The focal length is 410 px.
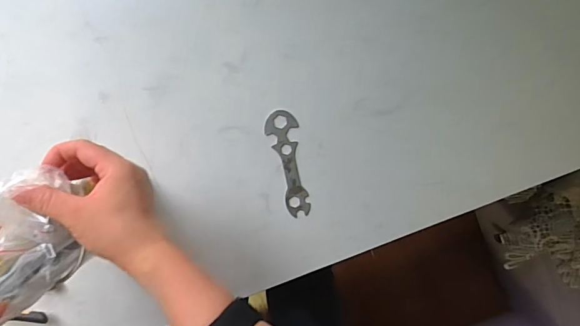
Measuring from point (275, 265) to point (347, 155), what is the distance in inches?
6.35

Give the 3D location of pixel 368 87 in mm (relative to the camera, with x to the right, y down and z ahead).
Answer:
(93, -89, 487)

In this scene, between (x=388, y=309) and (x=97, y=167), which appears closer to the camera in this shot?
(x=97, y=167)

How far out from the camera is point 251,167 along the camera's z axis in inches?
19.44

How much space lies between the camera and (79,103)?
0.476 metres

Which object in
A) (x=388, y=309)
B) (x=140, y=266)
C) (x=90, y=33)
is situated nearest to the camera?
(x=140, y=266)

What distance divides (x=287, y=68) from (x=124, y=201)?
0.255 meters

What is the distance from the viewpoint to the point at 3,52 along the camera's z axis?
0.466 metres

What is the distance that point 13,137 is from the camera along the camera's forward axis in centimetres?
47.6

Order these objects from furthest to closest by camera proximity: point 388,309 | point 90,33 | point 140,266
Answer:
point 388,309
point 90,33
point 140,266

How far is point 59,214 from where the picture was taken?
0.297m

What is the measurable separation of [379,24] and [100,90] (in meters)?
0.334

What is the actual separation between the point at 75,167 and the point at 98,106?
16.1cm

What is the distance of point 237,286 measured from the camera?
1.628 feet

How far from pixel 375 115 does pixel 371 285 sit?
0.905 m

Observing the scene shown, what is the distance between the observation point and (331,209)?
0.500 m

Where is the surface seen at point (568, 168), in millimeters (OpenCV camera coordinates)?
(346, 7, 509)

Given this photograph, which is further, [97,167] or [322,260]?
[322,260]

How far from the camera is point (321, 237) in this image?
0.503 meters

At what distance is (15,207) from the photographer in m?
0.300

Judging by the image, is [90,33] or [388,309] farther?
[388,309]

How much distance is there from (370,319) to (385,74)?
99.3 centimetres

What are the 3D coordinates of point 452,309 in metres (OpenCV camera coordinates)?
(0.462, 0.417, 1.168)
